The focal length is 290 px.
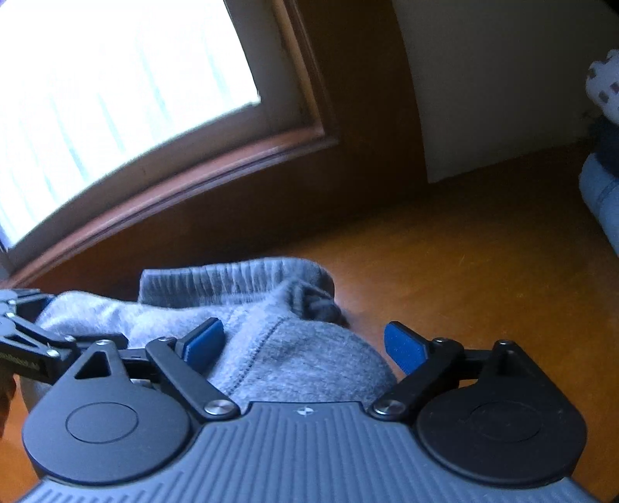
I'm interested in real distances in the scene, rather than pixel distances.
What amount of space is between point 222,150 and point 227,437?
11.98 inches

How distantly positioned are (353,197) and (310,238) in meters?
0.053

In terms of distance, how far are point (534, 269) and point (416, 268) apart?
9.6 centimetres

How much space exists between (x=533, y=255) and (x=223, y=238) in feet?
0.845

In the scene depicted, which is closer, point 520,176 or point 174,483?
point 174,483

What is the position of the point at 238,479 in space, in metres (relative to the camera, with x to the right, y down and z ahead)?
(-0.012, 0.036, 0.037)

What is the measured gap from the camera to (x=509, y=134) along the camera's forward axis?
292 mm

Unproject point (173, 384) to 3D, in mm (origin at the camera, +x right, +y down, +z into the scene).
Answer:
(-38, 32, 66)

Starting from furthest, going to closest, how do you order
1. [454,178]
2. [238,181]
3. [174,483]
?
[454,178], [238,181], [174,483]

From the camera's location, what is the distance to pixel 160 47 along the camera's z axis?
23.7cm

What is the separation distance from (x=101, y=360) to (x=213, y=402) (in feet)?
0.154

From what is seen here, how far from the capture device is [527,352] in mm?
127

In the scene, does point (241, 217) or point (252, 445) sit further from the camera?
point (241, 217)

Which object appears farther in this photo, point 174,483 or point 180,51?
point 180,51

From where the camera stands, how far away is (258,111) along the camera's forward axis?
0.918 ft

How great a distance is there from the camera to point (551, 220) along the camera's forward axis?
0.199 metres

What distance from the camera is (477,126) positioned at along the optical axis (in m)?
0.275

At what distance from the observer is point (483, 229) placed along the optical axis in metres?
0.220

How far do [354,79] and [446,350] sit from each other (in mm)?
233

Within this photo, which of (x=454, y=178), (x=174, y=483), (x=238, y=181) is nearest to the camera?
(x=174, y=483)

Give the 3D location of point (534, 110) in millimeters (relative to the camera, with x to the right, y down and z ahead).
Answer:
(327, -229, 284)

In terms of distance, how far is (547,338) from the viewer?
12.7cm

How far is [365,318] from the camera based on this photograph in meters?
0.188
